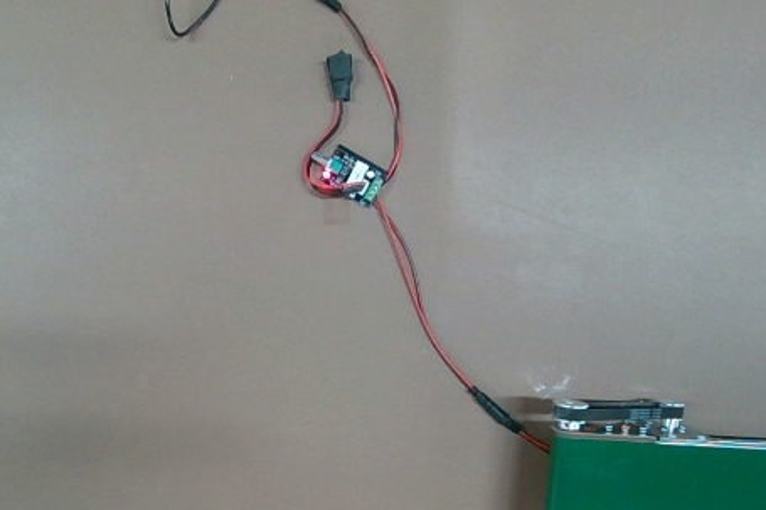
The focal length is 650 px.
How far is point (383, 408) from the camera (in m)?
0.595
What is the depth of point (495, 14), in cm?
54.6
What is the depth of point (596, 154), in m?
0.563
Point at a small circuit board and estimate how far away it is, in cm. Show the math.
Pixel: (349, 169)
Opposite edges: (329, 162), (378, 191)
Size in pixels = √((378 - 329)² + (191 - 162)²) = 57 px
True size ≈ 4.9 cm
Distance from the camera = focal length × true size / size in pixels = 650 × 4.9 / 57 = 55.9 cm
